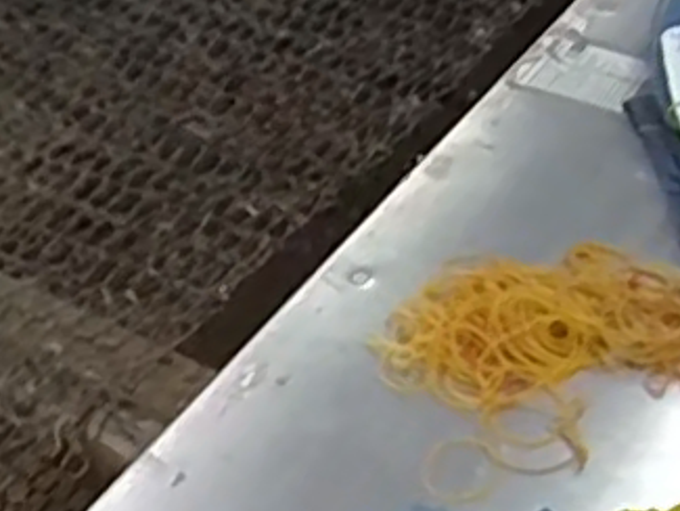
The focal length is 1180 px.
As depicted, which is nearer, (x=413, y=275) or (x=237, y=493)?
(x=237, y=493)

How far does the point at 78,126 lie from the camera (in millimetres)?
807

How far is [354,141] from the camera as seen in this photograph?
0.794 meters

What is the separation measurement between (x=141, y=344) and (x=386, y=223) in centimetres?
15.5

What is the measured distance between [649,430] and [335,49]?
1.399 feet

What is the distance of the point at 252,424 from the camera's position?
0.559 m

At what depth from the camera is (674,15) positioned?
2.582ft

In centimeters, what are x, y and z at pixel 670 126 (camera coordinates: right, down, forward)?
(20.2, -7.9, 71.7)

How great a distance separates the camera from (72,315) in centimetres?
65.5

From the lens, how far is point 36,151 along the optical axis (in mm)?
782

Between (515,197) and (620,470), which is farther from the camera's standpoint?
(515,197)

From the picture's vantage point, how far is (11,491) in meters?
0.559

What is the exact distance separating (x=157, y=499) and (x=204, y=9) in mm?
489

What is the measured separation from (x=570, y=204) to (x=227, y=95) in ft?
0.859

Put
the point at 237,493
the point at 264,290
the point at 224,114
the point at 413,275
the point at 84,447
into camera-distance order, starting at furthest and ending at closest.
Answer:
the point at 264,290 → the point at 224,114 → the point at 413,275 → the point at 84,447 → the point at 237,493

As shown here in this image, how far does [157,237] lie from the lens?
710mm

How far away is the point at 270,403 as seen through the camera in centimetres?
57.0

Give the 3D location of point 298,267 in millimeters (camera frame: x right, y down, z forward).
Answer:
(-35, 10, 996)

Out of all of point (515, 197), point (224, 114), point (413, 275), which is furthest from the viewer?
point (224, 114)

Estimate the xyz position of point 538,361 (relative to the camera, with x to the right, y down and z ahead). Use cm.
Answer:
(9.9, 5.2, 58.3)

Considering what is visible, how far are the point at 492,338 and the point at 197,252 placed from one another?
0.203 m

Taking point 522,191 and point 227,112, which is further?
point 227,112

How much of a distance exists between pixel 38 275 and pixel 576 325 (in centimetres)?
30.4
